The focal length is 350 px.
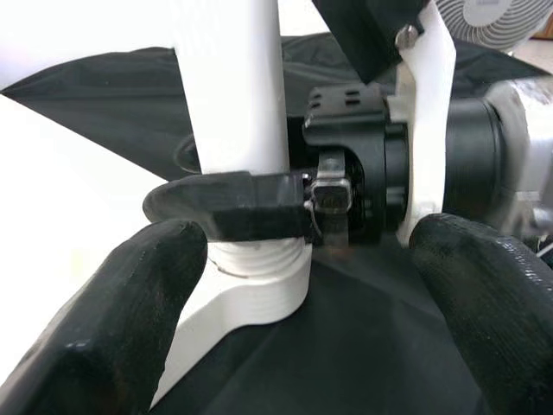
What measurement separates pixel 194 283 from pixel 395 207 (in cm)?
7.0

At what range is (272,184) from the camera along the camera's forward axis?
0.119 metres

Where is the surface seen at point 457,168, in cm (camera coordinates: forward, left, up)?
(11.6, -5.9, 1.2)

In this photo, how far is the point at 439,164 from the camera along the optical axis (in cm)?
10.7

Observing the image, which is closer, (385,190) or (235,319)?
(385,190)

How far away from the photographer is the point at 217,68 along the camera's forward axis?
0.122 metres

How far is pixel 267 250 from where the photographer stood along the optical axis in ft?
0.555

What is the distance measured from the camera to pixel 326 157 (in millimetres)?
117

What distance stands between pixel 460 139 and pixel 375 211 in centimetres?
3.6

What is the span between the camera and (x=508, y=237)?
0.073 meters

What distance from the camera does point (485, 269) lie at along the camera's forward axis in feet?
0.230

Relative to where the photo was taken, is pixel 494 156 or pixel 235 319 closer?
pixel 494 156

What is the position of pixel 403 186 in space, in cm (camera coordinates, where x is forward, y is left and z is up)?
(11.6, -4.1, 0.6)

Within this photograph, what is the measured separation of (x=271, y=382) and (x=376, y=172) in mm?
134

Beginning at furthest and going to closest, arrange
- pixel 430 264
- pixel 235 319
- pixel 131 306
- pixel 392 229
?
pixel 235 319
pixel 392 229
pixel 430 264
pixel 131 306

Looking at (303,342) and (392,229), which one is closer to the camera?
(392,229)

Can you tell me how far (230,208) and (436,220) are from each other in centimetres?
6.4

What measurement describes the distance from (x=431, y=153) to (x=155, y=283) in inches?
3.39

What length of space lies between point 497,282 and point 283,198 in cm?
6.6

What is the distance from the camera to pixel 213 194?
0.122 metres

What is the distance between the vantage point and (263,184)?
0.119 m

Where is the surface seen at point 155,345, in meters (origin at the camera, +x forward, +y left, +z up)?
(0.069, 0.025, -0.028)

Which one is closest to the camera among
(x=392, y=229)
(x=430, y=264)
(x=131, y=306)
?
(x=131, y=306)
